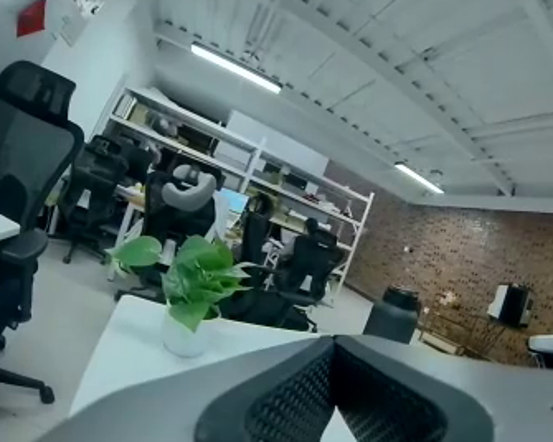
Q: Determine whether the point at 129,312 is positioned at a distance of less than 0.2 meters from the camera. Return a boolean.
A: False
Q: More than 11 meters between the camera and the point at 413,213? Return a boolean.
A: False
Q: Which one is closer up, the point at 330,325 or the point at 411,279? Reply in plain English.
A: Checking the point at 330,325 against the point at 411,279, the one with less depth is the point at 330,325.
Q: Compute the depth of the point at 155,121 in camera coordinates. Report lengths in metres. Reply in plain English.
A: From the viewpoint of this photo, the point at 155,121 is 3.43 meters away.
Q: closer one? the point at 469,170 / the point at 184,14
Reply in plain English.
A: Of the point at 469,170 and the point at 184,14, the camera is closer to the point at 184,14.
